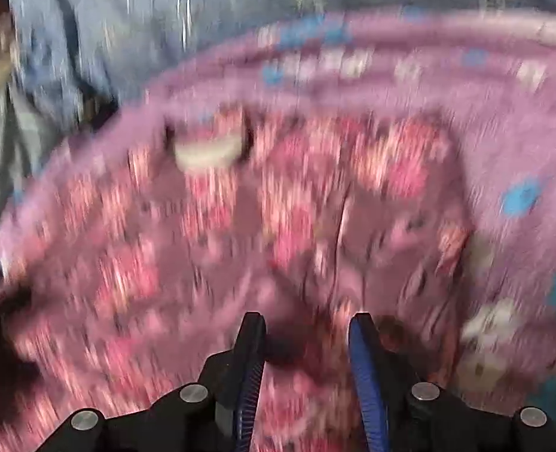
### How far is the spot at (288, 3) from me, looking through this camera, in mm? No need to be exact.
281 millimeters.

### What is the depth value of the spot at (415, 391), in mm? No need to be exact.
75 millimeters.

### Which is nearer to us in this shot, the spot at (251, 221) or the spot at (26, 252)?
The spot at (251, 221).

